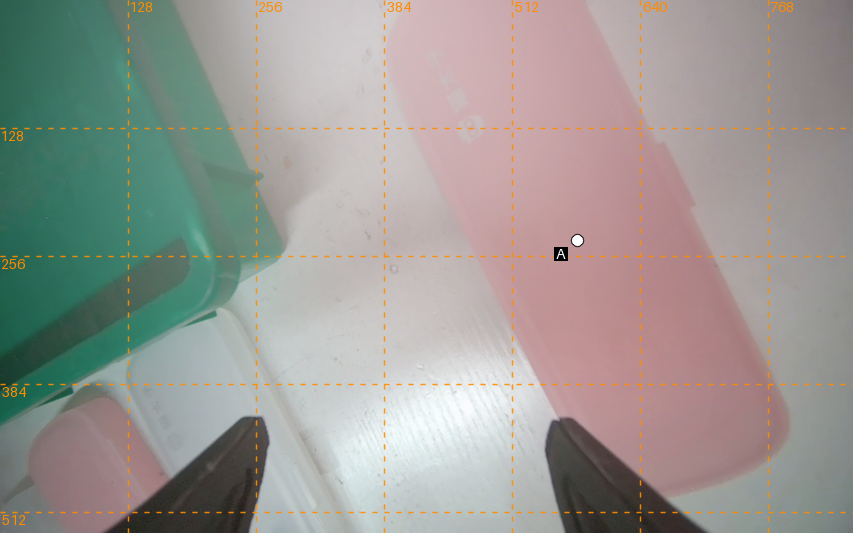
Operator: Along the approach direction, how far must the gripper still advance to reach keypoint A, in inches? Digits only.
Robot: 2.7
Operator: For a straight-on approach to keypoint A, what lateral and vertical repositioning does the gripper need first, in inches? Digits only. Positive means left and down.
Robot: -2.9, -1.4
